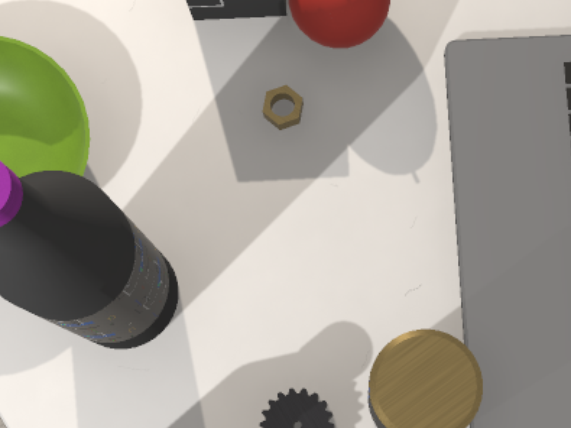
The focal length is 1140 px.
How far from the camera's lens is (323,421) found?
74.0cm

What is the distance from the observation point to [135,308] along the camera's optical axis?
68.5 centimetres

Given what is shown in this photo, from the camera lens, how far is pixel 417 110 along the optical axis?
2.644 ft

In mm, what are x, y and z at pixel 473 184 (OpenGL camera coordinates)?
(130, 21, -779)

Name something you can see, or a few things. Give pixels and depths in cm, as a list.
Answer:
- nut (278, 96): 80.5 cm

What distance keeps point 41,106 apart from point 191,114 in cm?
10.4

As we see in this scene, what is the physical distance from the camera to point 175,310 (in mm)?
786

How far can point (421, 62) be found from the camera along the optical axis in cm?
81.4

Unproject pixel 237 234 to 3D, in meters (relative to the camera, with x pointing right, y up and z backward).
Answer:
(-0.033, -0.015, -0.795)

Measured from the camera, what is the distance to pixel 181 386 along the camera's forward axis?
77.4cm

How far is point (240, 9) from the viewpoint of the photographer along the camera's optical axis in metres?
0.814

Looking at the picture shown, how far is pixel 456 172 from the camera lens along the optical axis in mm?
782
